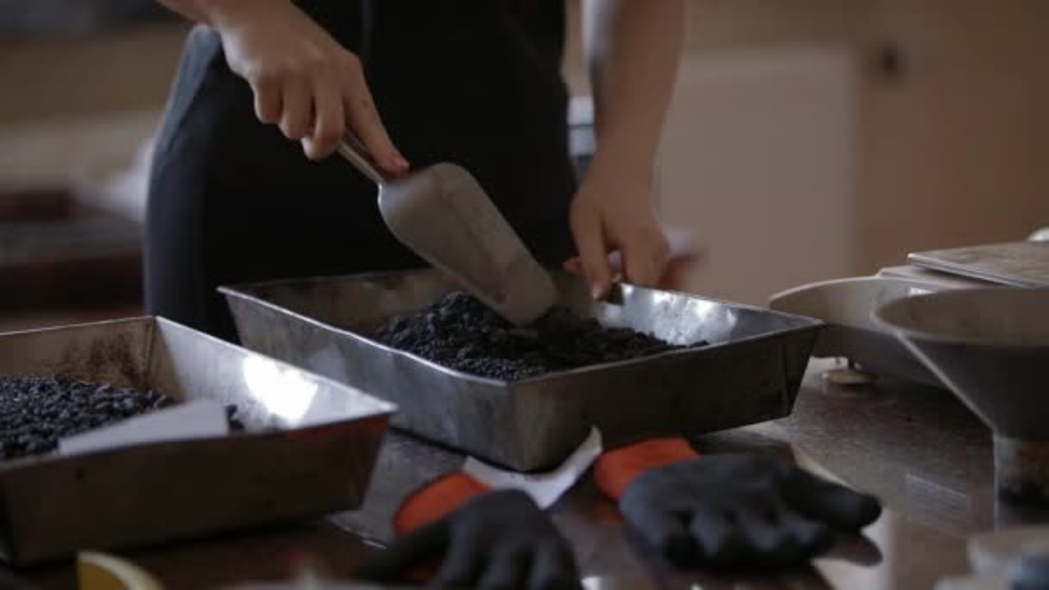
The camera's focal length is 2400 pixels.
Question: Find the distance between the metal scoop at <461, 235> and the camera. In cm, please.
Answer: Depth: 174.2 centimeters.

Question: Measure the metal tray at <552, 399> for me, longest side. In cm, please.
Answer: It's 37.8 centimeters long.

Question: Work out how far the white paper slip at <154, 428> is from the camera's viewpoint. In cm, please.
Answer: Maybe 144.0 centimeters.

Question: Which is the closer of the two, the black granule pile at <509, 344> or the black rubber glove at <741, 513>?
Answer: Looks like the black rubber glove.

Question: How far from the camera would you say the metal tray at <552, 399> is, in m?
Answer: 1.546 meters.

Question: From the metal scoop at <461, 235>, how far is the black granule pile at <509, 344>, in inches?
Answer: It's about 3.5 inches.

